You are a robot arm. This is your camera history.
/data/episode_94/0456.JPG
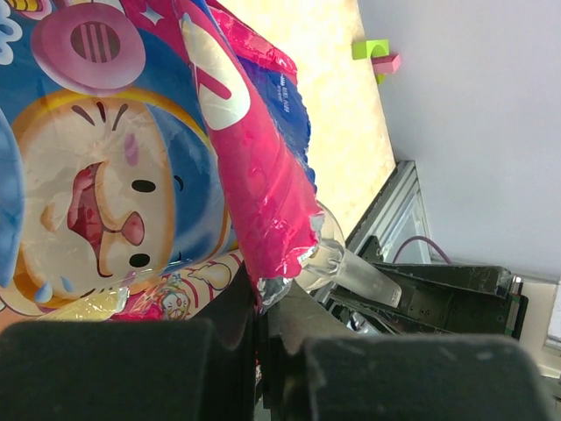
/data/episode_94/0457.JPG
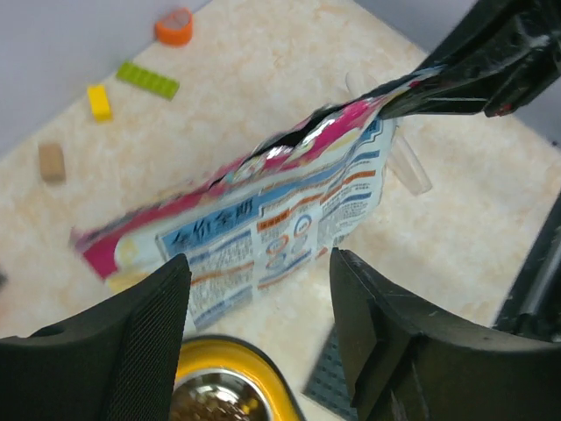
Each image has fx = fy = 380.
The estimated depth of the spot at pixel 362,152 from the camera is 34.3 centimetres.
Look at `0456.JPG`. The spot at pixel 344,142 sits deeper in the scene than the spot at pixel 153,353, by 57.7 centimetres.
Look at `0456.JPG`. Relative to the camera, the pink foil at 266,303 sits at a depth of 9.2 centimetres.
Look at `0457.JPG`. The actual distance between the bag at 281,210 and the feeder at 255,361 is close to 25.4 centimetres.
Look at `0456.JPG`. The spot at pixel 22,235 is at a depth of 13.1 centimetres.
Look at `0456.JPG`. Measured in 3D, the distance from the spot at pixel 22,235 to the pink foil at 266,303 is 9.9 centimetres.
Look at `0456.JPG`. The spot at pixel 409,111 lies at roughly 75.4 centimetres from the camera.
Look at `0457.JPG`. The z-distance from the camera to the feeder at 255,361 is 47.3 centimetres.
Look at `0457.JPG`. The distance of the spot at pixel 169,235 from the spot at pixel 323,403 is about 34.9 centimetres.
